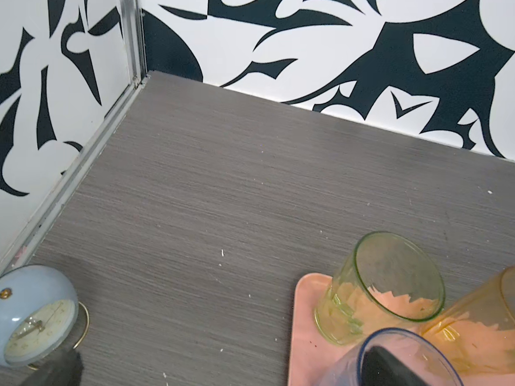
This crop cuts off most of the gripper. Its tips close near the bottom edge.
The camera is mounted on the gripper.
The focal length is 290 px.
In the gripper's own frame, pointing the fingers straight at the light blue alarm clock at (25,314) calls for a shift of 0.174 metres left and 0.120 metres down.
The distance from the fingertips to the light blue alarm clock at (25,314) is 0.251 metres.
